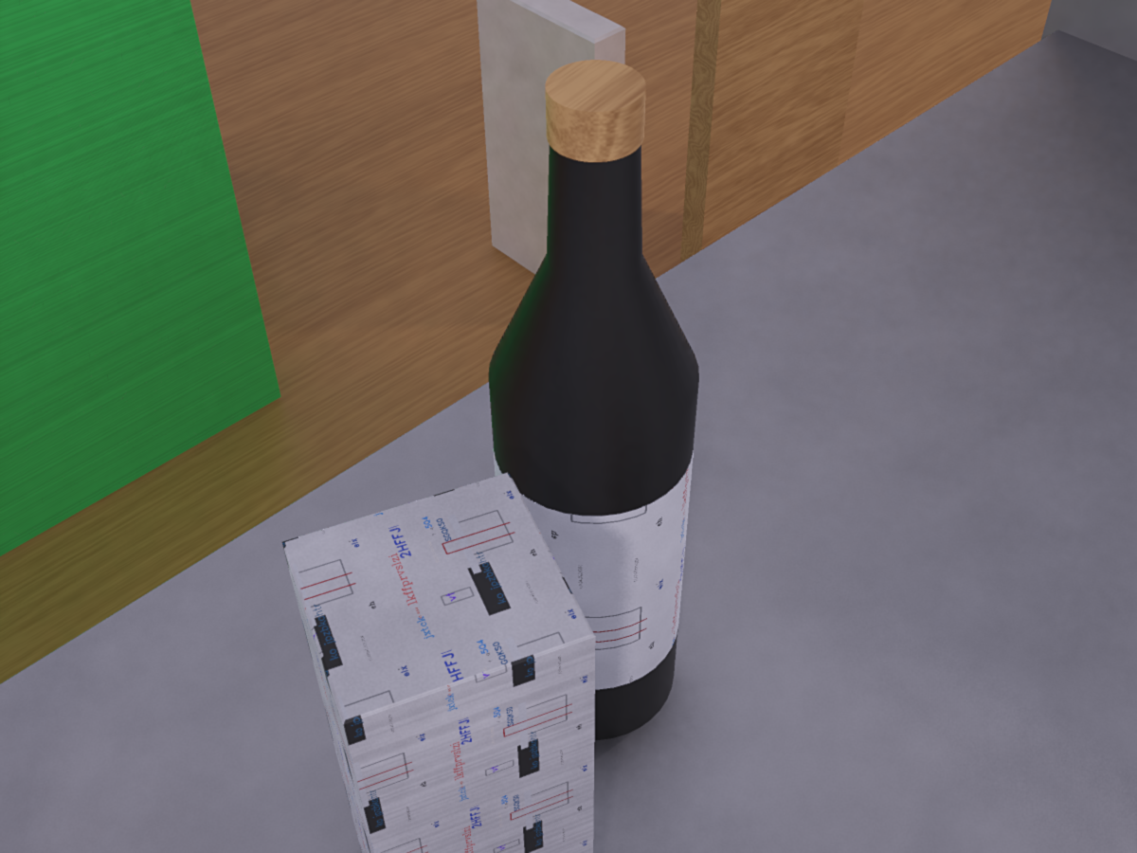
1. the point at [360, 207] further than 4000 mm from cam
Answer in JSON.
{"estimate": false}
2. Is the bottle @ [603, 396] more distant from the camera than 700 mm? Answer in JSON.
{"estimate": false}
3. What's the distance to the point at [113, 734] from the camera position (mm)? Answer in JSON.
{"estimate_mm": 573}
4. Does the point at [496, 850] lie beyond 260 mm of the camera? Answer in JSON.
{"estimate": true}
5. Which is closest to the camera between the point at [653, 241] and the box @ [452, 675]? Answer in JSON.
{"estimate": "box @ [452, 675]"}
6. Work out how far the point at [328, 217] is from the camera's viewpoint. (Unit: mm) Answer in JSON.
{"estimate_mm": 2295}
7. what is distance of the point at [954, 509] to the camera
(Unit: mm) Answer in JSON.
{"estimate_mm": 663}
